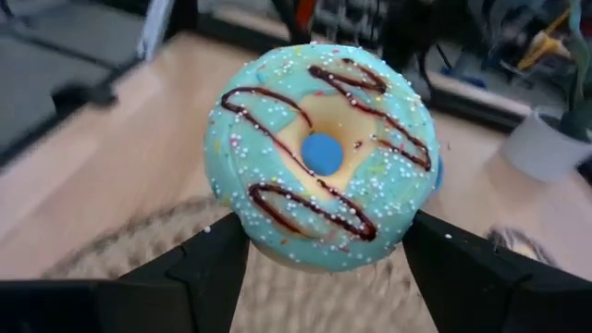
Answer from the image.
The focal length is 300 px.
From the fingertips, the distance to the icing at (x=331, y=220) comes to 2.4 centimeters.
